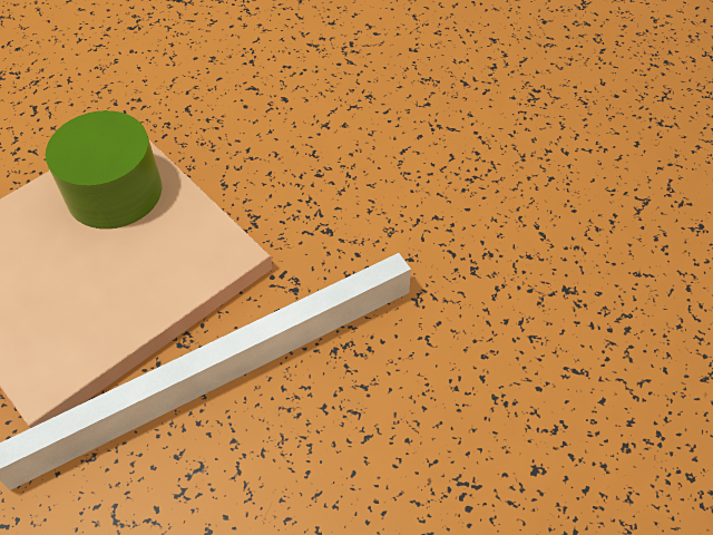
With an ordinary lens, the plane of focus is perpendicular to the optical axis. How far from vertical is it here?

55 deg

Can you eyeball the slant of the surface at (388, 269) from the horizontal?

0 deg

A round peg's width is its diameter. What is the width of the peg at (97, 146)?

2.2 inches

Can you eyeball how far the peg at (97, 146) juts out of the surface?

1.5 inches

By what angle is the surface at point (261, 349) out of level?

89 deg

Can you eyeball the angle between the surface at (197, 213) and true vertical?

90 deg

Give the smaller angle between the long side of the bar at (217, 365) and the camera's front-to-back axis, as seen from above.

61 deg

